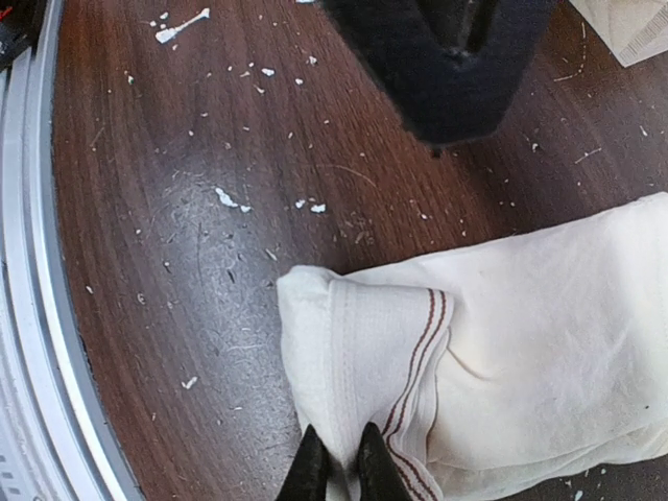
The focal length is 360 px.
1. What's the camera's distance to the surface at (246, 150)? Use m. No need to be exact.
0.14 metres.
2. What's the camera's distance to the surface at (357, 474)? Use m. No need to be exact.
0.08 metres.
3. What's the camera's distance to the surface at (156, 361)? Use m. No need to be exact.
0.13 metres.
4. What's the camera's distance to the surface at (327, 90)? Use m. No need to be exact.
0.14 metres.
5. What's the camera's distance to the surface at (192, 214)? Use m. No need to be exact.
0.13 metres.
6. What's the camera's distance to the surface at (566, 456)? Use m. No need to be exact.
0.10 metres.
